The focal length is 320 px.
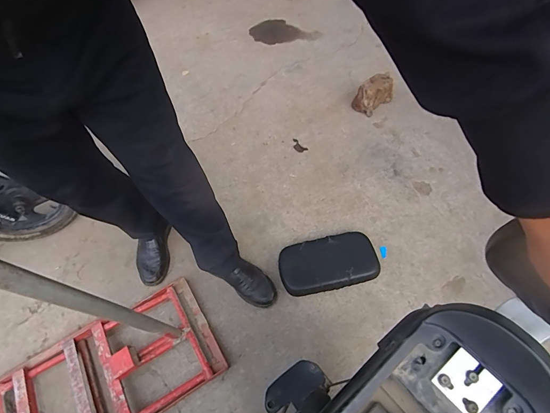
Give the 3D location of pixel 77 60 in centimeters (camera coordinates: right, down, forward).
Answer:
(-27.6, -20.4, 45.4)

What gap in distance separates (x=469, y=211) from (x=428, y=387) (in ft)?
2.915

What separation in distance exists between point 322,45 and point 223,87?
509 mm

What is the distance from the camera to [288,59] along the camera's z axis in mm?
1524

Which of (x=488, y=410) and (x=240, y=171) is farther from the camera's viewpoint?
(x=240, y=171)

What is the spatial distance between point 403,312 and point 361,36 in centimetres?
120.3

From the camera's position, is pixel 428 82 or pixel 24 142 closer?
pixel 428 82

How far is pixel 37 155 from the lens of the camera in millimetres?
565

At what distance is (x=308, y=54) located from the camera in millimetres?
1522

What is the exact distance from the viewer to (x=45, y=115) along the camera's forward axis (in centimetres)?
47.4

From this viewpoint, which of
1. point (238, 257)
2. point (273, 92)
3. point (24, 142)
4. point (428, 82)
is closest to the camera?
point (428, 82)

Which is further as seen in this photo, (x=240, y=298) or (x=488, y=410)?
(x=240, y=298)

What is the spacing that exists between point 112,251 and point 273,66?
104.4cm

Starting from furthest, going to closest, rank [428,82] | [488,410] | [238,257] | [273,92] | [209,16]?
[209,16] → [273,92] → [238,257] → [488,410] → [428,82]

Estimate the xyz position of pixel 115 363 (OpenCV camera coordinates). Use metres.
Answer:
(-0.416, 0.408, 0.846)

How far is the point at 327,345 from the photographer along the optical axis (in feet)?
2.996

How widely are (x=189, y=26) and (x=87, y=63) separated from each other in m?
1.462

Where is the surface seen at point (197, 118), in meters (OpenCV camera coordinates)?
(-0.324, -0.366, 1.350)

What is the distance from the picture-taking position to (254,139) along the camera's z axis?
51.15 inches

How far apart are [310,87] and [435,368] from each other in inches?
50.24

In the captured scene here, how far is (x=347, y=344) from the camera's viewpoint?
2.985ft

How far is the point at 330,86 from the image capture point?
4.677 feet

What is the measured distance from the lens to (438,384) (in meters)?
0.360
